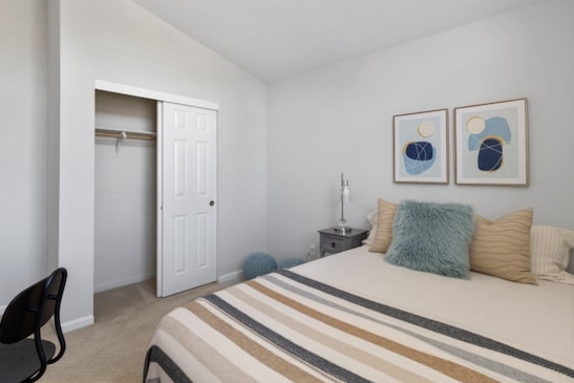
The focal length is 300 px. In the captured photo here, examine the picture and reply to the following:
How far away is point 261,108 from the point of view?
3.99 m

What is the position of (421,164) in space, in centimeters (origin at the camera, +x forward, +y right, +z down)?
(256, 118, -24)

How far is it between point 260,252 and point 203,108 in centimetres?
190

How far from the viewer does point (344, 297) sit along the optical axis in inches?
60.3

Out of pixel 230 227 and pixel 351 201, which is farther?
pixel 230 227

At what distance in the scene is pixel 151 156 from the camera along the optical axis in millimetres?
3648

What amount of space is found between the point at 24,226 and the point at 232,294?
2565 millimetres

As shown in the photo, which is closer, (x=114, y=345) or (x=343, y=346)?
(x=343, y=346)

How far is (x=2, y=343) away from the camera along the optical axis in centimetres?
145

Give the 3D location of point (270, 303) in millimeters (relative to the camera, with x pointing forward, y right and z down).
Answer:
(1468, -78, 551)

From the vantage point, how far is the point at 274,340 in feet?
3.76

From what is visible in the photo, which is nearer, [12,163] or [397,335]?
[397,335]

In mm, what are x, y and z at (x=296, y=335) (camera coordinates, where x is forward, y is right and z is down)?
(1174, 41, 567)

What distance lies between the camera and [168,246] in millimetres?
3205

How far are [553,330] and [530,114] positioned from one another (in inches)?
60.3

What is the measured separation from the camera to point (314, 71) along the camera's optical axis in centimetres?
343

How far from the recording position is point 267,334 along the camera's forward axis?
3.91 ft

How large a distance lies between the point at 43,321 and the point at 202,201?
2.05 meters

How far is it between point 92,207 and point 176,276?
3.59 feet

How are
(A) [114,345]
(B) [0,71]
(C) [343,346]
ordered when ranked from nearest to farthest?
(C) [343,346]
(A) [114,345]
(B) [0,71]

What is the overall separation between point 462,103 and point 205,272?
307cm

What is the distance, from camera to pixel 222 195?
3628 millimetres

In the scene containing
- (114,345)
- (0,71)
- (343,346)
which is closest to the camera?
(343,346)
